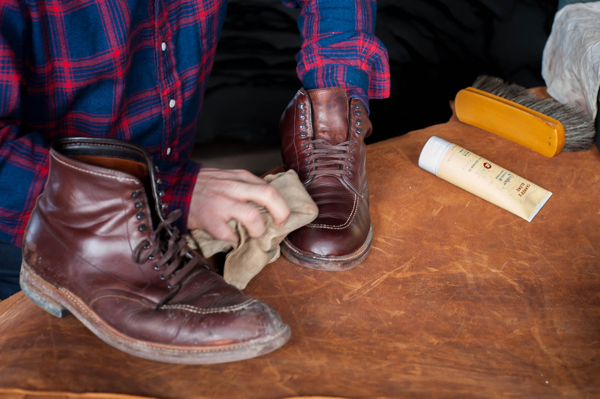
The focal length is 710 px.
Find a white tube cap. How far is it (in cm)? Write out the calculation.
Location: (433, 153)
Opposite edges: (425, 170), (441, 139)
Size in the image = sqrt((441 - 425)^2 + (170 - 139)^2) = 35 px
Physical size: about 4.8 cm
Depth = focal length * physical size / size in the image = 710 * 4.8 / 35 = 97.4 cm
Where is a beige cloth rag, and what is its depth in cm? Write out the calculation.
Location: (265, 244)
Opposite edges: (223, 270), (306, 192)
Size in the image = sqrt((306 - 223)^2 + (270 - 192)^2) = 114 px
Physical size: about 12.6 cm
Depth = focal length * physical size / size in the image = 710 * 12.6 / 114 = 78.5 cm
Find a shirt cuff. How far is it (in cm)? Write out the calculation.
Location: (177, 187)
Opposite edges: (176, 163), (181, 232)
Size in the image = sqrt((181 - 176)^2 + (232 - 163)^2) = 69 px
Physical size: about 7.7 cm
Depth = focal length * physical size / size in the image = 710 * 7.7 / 69 = 79.2 cm
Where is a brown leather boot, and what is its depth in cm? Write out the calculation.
Location: (133, 265)
Opposite edges: (47, 185), (245, 358)
Size in the image = sqrt((245 - 47)^2 + (358 - 185)^2) = 263 px
Physical size: about 25.1 cm
Depth = focal length * physical size / size in the image = 710 * 25.1 / 263 = 67.8 cm
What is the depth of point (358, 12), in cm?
97.1
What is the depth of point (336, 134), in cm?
88.1
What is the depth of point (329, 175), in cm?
86.6
